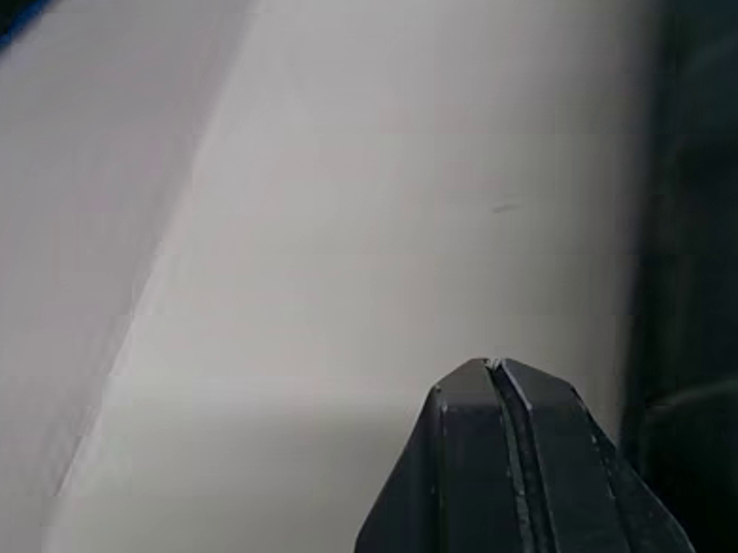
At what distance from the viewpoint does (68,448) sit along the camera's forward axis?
13.6cm

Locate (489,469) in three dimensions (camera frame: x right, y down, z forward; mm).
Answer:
(11, 17, 66)

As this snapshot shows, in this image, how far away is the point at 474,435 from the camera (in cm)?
6.9

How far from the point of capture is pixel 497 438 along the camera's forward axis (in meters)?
0.069

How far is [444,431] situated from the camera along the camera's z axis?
0.229 feet

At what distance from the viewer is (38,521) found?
12.9 centimetres

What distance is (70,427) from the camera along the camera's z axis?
13.8 cm

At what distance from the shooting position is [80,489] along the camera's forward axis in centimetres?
13.2

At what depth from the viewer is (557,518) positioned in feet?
0.202

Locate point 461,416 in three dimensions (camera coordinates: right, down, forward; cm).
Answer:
(0.9, 1.4, 7.2)

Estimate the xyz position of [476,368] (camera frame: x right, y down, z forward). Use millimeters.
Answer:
(12, 11, 83)

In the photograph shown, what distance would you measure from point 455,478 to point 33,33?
0.742ft

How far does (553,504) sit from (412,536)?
13mm

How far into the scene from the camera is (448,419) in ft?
0.233
